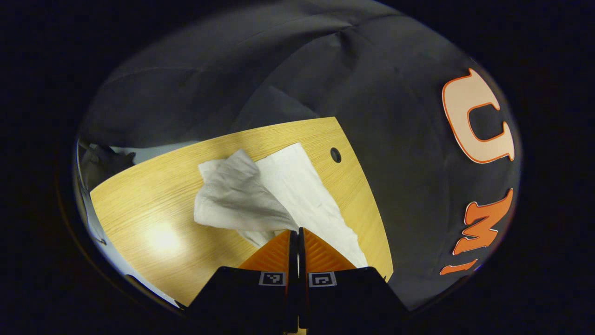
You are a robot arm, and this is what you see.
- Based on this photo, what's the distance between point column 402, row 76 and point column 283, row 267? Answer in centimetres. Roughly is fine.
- 54cm.
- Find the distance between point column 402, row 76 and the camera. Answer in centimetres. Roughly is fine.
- 27cm.
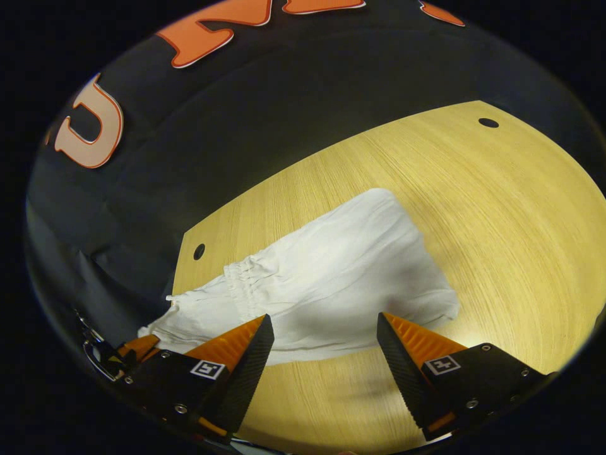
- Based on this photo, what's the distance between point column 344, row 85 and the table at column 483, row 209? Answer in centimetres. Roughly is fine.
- 37cm.
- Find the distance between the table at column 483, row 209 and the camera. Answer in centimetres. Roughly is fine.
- 20cm.
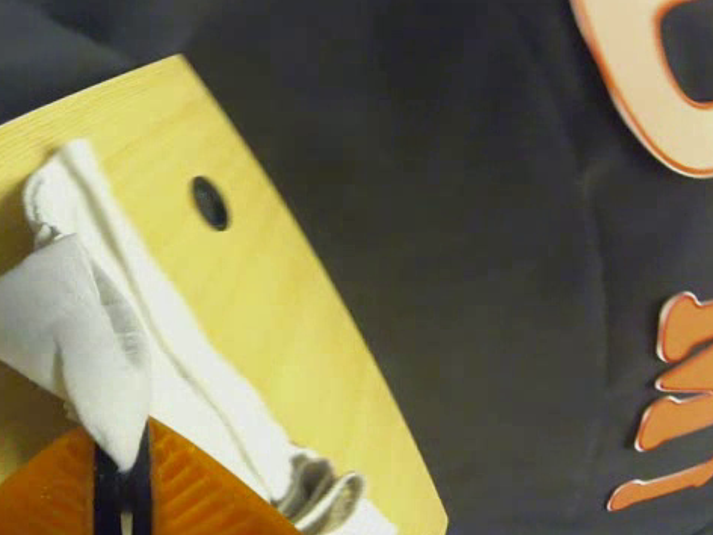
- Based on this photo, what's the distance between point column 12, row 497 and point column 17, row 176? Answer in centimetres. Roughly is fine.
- 24cm.
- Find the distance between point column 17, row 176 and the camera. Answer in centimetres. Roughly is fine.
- 24cm.
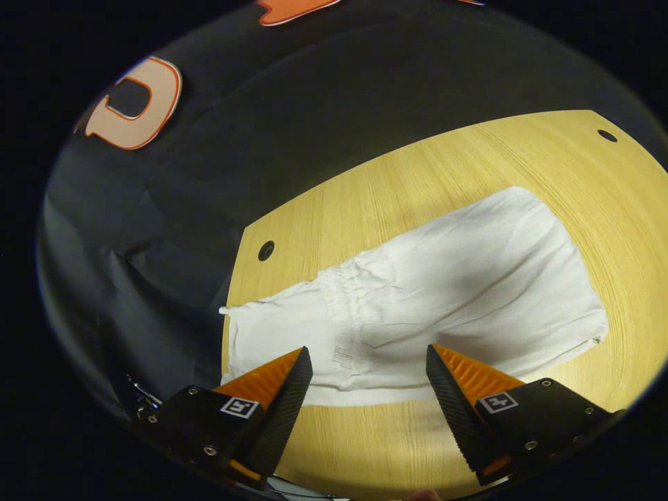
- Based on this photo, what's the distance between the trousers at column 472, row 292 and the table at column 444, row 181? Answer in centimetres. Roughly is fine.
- 21cm.
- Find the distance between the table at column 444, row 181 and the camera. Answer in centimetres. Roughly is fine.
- 30cm.
